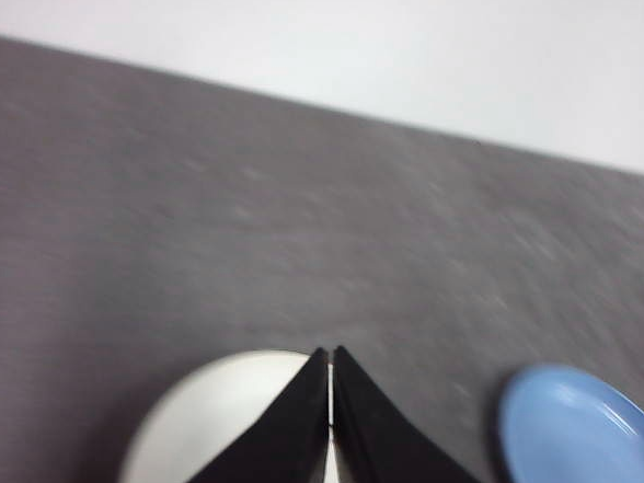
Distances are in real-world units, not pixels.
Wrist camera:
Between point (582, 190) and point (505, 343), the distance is 47.6 cm.
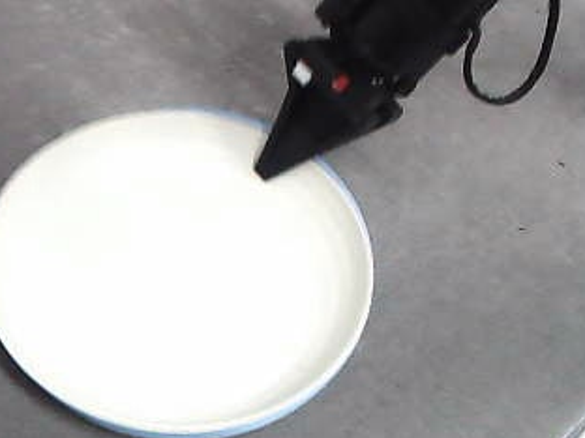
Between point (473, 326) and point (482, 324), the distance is 0.7 cm.
